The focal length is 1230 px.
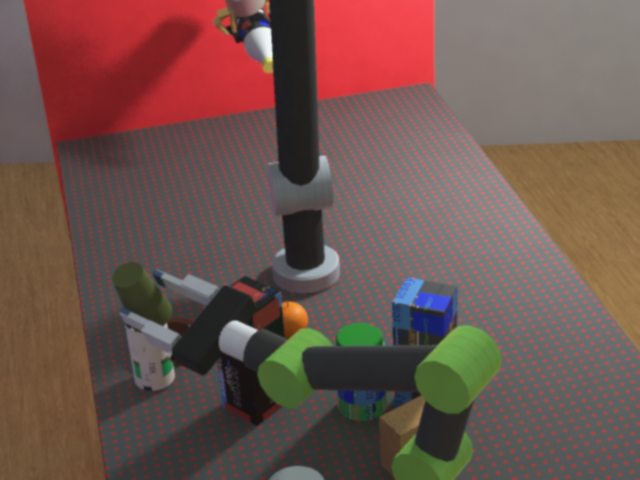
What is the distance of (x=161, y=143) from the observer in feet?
8.535

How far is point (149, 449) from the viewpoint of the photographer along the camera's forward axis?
1797mm

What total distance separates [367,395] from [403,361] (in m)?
0.353

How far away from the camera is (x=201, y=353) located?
63.47 inches

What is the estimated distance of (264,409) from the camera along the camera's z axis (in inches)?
71.90

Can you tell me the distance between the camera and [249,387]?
179.1cm

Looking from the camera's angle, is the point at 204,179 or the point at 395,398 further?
the point at 204,179

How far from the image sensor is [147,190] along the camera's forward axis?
2.437 metres

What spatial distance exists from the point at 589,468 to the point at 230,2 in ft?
3.645

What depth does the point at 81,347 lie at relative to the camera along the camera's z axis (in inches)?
137.07

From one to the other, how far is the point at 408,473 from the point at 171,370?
20.78 inches

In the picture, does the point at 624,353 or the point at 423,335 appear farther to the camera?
the point at 624,353

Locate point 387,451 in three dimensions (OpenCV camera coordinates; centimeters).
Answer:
(9.4, 29.5, 171.0)

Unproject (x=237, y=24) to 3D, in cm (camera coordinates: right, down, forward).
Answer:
(-16.3, -42.6, 242.4)

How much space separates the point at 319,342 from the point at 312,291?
0.530m

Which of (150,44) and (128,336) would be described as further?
(150,44)

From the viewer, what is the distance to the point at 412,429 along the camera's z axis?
1.669m
